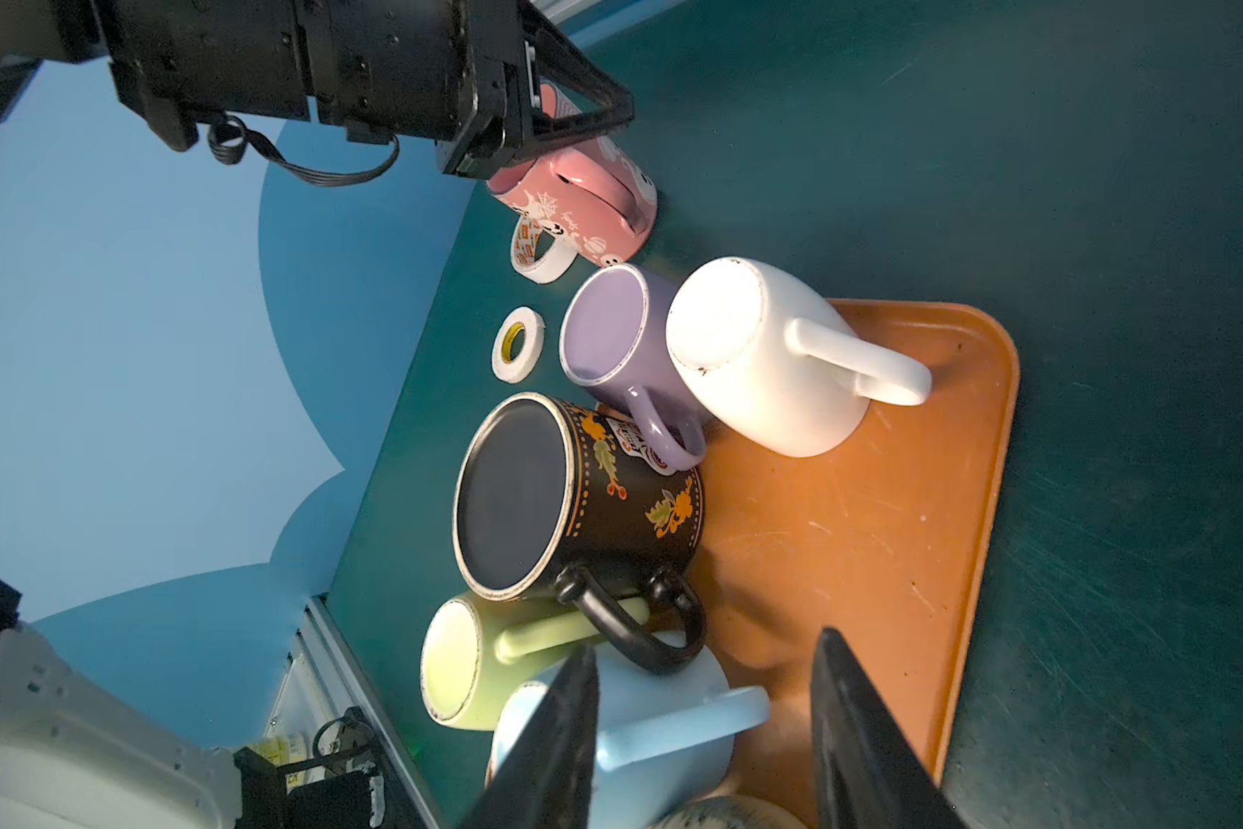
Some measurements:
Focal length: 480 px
<question>Imagine looking back at the camera from the far side of the scene. Would the handle @ (892, 376) be on your left or right compared to the pink mug @ (583, 191)?</question>
<answer>Left.</answer>
<question>To help someone find the handle @ (892, 376), should I tell them to look right of the lilac ceramic mug @ (616, 361) in the image?</question>
<answer>Yes.</answer>
